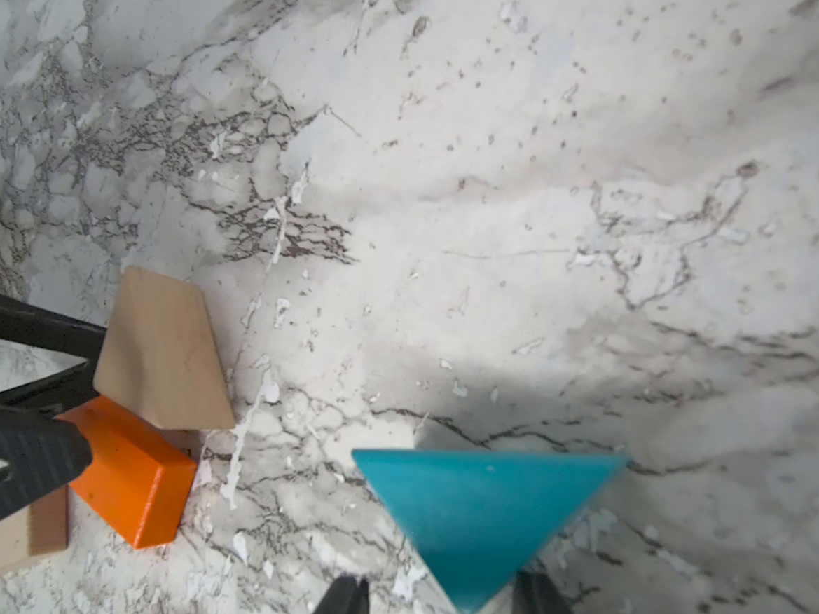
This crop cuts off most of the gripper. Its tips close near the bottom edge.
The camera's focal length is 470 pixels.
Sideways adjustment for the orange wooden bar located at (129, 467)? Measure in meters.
Looks like 0.099 m to the left.
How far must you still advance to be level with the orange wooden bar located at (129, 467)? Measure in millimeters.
The orange wooden bar located at (129, 467) is 59 mm ahead.
